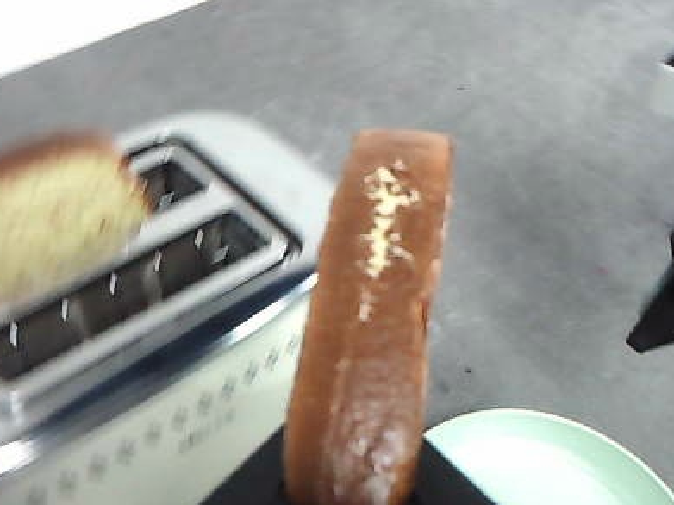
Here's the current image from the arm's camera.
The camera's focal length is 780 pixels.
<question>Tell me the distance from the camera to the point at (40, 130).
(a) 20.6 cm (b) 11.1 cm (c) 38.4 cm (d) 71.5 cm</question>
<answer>d</answer>
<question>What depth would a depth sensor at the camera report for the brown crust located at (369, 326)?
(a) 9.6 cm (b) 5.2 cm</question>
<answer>a</answer>
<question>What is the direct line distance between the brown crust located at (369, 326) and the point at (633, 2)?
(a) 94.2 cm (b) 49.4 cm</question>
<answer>a</answer>
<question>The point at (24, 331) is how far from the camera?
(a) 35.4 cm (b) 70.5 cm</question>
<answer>a</answer>
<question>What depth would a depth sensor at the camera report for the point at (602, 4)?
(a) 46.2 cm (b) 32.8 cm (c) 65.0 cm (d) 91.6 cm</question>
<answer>d</answer>
